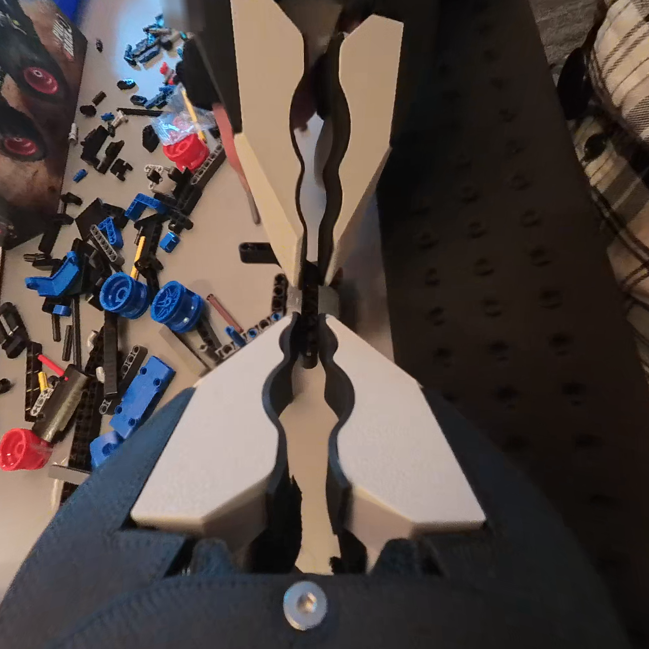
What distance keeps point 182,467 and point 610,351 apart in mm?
169

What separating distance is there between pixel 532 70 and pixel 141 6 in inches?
17.35

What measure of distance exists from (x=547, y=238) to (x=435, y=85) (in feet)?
0.389

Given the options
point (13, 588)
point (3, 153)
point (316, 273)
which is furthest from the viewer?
point (3, 153)

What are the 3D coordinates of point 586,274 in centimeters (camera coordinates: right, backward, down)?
(11.4, -16.6, -2.0)

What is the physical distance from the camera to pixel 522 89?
0.210 meters

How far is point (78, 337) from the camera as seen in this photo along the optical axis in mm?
286

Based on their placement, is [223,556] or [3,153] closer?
[223,556]

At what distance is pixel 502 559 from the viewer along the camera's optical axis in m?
0.056

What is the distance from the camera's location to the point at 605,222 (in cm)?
20.1

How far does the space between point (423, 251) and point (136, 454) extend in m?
0.166

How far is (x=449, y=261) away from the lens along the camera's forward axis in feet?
0.614

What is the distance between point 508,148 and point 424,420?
0.574 ft

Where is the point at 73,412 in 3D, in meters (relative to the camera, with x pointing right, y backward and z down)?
(-0.191, -0.257, 0.068)

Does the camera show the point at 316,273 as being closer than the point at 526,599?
No

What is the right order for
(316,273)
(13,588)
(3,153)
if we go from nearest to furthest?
(13,588), (316,273), (3,153)

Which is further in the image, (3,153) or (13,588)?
(3,153)

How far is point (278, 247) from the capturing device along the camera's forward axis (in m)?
0.159

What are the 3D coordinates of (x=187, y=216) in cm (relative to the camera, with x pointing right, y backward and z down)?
(-11.1, -28.8, -8.3)

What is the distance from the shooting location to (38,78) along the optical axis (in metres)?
0.367

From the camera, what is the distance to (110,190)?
337 millimetres

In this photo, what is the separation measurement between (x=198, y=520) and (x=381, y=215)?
19.1cm

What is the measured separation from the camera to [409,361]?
7.02 inches
